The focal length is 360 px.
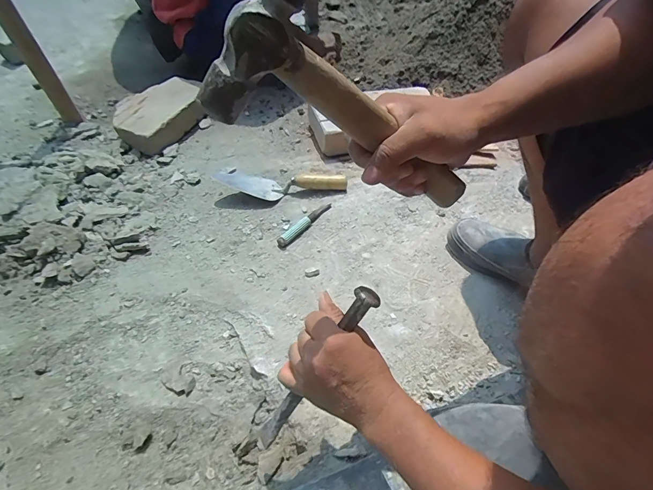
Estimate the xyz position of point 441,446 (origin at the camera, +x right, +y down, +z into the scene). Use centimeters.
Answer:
(9.1, 16.0, 28.2)

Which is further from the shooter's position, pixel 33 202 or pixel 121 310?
pixel 33 202

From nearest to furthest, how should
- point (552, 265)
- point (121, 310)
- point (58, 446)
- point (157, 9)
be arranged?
point (552, 265) → point (58, 446) → point (121, 310) → point (157, 9)

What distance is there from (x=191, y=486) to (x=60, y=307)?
38.2 cm

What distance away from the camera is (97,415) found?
0.516 meters

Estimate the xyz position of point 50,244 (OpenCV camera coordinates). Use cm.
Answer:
(-51.2, -0.1, 66.3)

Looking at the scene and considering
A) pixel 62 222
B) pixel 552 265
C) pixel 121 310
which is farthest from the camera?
pixel 62 222

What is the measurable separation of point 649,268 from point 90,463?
635 mm

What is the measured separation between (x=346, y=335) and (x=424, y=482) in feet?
0.412

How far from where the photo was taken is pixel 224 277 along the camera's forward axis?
2.227 feet

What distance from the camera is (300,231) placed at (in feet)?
2.496

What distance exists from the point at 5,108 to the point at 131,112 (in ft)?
1.635

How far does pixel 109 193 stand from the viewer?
2.805 ft

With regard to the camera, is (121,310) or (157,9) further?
(157,9)

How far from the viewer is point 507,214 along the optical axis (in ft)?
2.534

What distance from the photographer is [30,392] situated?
536 mm

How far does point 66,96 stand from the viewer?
3.546ft

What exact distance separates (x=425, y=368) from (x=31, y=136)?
4.081 feet

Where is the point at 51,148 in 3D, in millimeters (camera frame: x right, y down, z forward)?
(-780, -275, 1014)

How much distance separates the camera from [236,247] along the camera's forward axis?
742 millimetres

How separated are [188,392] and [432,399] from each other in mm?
356

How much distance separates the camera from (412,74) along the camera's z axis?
4.152 feet

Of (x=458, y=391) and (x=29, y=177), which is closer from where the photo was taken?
(x=458, y=391)
